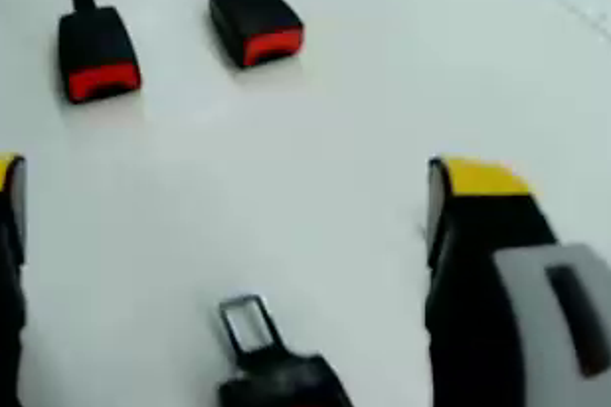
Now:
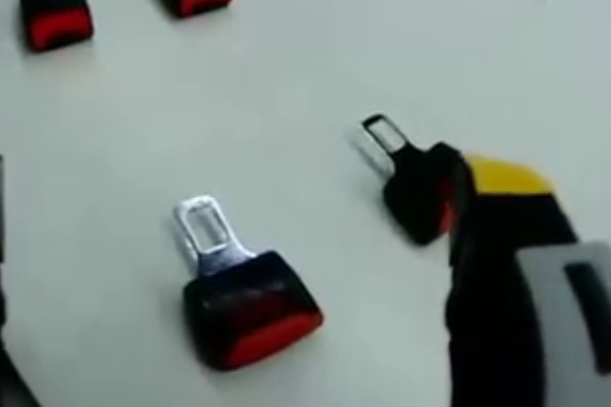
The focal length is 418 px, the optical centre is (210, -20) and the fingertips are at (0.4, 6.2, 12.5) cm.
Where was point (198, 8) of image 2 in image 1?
[263, 58]
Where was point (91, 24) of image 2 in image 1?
[139, 75]
